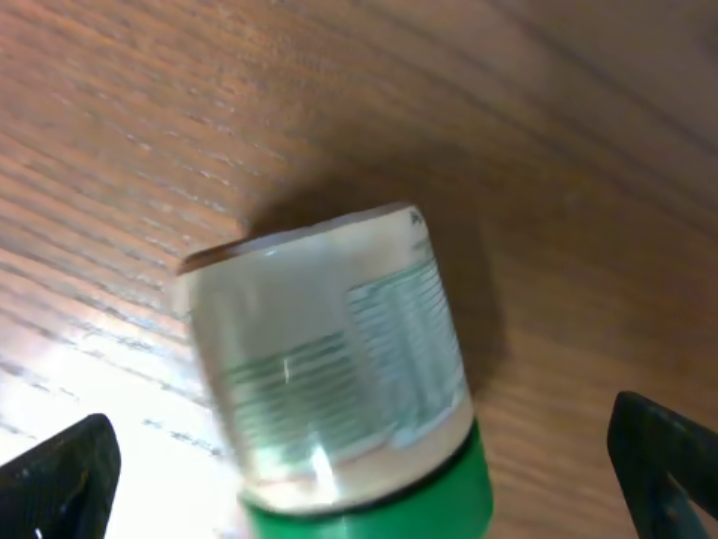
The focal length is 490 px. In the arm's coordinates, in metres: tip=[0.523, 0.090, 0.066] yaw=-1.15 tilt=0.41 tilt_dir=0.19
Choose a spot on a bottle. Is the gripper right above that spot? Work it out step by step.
Bottle: pixel (334, 376)
Where the gripper would land: (347, 430)
Offset right in the picture ≈ -0.003 m
Offset up in the picture ≈ 0.011 m
Picture right, in the arm's axes = (cos(yaw), sin(yaw)) = (cos(-1.15), sin(-1.15)) = (0.408, -0.913)
Picture up, in the arm's axes = (-sin(yaw), cos(yaw)) = (0.913, 0.408)
Move = offset right * picture right + offset up * picture up = -0.003 * (0.408, -0.913) + 0.011 * (0.913, 0.408) = (0.009, 0.007) m
Target = tip + move = (0.523, 0.090) + (0.009, 0.007) = (0.532, 0.097) m
Length of the move = sqrt(0.009^2 + 0.007^2) = 0.011 m
Lined up (within 0.02 m)? 0.011 < 0.02, so yes
